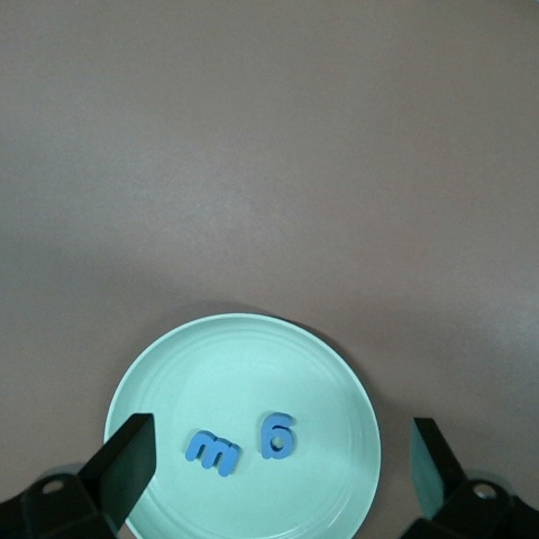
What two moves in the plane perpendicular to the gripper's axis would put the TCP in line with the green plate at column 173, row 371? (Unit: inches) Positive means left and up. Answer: +3.7, -1.0
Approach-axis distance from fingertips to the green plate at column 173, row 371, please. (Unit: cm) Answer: 16.4
